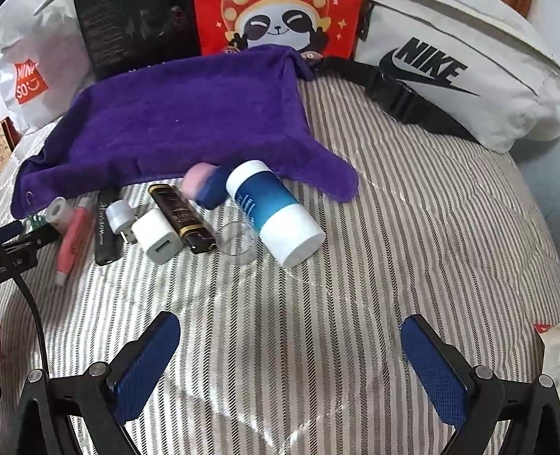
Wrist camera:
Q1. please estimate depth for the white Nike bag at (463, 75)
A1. 21.6 cm, roughly.

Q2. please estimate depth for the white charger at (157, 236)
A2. 16.4 cm, roughly.

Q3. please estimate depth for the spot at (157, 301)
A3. 16.4 cm, roughly.

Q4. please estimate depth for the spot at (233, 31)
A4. 28.4 cm, roughly.

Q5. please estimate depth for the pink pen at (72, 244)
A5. 17.6 cm, roughly.

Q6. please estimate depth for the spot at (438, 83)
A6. 24.9 cm, roughly.

